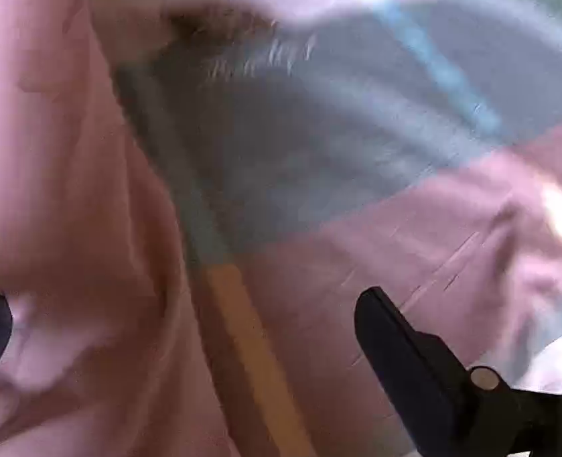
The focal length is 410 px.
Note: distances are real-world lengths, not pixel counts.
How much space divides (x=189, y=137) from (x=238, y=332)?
114 mm

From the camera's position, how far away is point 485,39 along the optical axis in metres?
0.291

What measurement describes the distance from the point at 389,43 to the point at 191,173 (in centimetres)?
17.8

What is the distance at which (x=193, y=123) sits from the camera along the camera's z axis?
23.5 centimetres

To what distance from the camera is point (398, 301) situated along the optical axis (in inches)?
8.01

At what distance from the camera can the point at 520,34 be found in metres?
0.301

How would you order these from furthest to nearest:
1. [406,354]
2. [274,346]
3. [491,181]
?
[491,181] → [274,346] → [406,354]

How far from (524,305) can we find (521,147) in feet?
0.362

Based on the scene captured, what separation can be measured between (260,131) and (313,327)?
0.377 feet

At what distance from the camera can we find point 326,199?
0.730ft

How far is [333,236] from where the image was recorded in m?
0.215

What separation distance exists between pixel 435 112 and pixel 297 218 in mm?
125

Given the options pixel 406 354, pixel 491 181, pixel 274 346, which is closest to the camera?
pixel 406 354

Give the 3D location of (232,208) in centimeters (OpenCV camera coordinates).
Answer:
(-2.6, -1.0, 21.5)

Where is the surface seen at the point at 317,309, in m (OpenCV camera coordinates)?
(0.019, 0.039, 0.199)

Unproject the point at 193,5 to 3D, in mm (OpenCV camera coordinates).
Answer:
(-61, -170, 277)

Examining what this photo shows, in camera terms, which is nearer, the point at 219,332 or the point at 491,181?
the point at 219,332

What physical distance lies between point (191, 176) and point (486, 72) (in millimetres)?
237

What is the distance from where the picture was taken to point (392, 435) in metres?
0.177

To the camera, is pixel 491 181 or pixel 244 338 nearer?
pixel 244 338

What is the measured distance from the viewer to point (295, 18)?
0.278 meters

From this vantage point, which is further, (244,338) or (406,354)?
(244,338)

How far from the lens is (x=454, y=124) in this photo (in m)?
0.253
